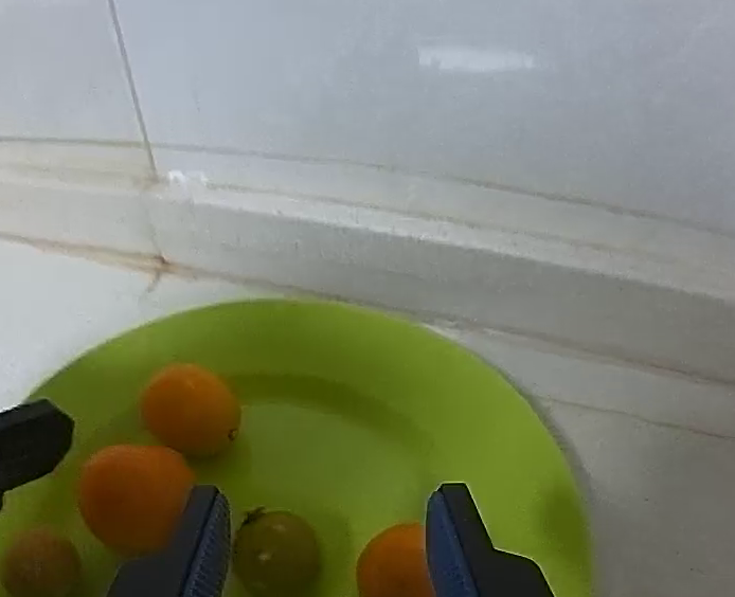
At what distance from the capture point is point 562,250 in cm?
24.3

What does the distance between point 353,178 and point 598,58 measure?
111 mm

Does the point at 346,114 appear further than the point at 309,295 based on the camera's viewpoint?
No

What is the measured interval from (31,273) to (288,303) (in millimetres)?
166

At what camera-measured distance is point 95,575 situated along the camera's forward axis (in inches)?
7.40

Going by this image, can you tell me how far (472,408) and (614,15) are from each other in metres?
0.14

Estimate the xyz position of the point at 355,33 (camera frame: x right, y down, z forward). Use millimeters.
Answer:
(-3, -95, 221)

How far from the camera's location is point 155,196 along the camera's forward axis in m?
0.29

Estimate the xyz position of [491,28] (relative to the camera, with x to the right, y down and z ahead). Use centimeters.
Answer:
(4.3, -9.1, 20.4)

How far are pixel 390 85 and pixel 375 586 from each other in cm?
17.0

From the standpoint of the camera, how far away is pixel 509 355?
26.3 centimetres

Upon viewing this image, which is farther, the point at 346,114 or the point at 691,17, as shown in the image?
the point at 346,114

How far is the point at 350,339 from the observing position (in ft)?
0.82

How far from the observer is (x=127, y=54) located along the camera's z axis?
257mm

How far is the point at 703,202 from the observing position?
215 millimetres

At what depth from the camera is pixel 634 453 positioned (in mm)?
224

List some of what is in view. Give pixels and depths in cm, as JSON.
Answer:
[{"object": "plate", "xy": [488, 404], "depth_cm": 22.0}]

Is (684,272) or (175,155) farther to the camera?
(175,155)
